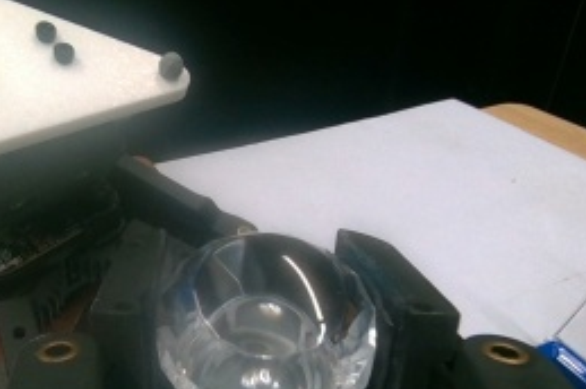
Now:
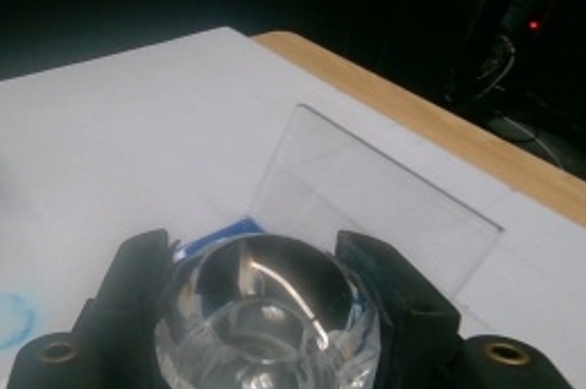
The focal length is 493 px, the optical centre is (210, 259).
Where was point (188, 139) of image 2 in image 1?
[437, 225]
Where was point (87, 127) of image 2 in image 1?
[316, 204]
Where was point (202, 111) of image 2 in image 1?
[446, 193]
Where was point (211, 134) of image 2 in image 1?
[464, 221]
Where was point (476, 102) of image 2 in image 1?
out of view
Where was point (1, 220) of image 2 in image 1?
hidden
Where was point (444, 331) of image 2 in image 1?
on the gripper
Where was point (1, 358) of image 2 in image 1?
out of view
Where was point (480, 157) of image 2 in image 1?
out of view
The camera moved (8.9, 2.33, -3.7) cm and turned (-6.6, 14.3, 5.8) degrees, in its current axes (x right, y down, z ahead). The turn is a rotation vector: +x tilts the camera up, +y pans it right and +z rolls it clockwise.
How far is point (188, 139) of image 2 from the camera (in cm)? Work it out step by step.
Same point in image 1: (437, 225)
Lens distortion: small
With the camera's turn undone = (437, 225) rotated by (6.6, -14.3, -5.8) degrees = (296, 156)
Disparity in x = 296 - 188 = 108 px
Pixels from centre = 296 - 210 = 86 px
Depth = (focal length · move right - pixels from centre · move ahead) / disparity = (493 · 8.9 - 86 · (-3.7)) / 108 = (4387.7 - (-318.2)) / 108 = 4705.9 / 108 = 43.6 cm
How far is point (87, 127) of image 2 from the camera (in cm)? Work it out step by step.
Same point in image 1: (316, 204)
Lens distortion: small
With the camera's turn undone = (316, 204) rotated by (6.6, -14.3, -5.8) degrees = (183, 143)
Disparity in x = 183 - 87 = 96 px
Pixels from centre = 183 - 210 = -27 px
Depth = (focal length · move right - pixels from centre · move ahead) / disparity = (493 · 8.9 - (-27) · (-3.7)) / 96 = (4387.7 - 99.9) / 96 = 4287.8 / 96 = 44.7 cm
